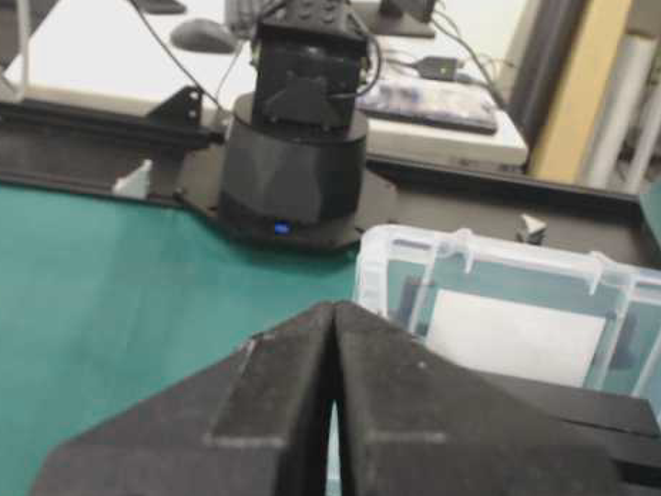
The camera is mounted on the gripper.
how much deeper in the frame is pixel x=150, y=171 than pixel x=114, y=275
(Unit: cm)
16.6 centimeters

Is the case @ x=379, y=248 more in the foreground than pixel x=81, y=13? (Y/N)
Y

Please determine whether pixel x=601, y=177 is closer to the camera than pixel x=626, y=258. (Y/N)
N

